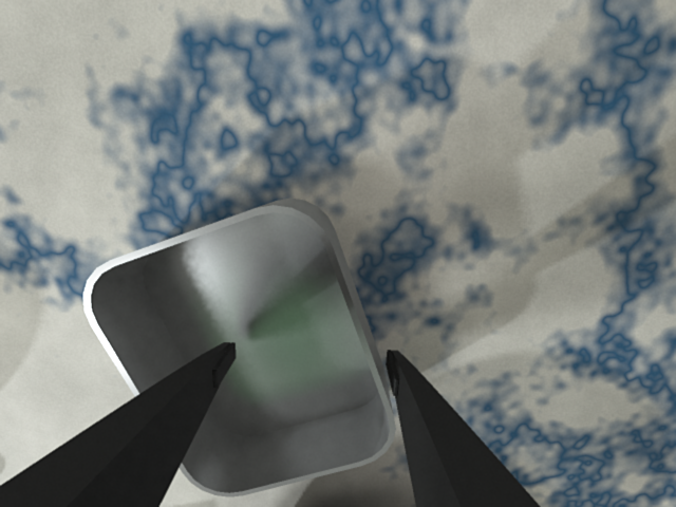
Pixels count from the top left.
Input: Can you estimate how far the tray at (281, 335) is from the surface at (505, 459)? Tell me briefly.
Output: Just about 0.133 m.
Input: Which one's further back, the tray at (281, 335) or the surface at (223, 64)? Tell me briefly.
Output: The tray at (281, 335) sits farther back.
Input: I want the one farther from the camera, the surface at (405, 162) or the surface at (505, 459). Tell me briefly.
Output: It would be the surface at (505, 459).
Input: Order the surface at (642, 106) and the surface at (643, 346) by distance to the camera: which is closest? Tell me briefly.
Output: I'd say the surface at (642, 106).
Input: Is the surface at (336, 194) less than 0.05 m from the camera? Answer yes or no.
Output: no
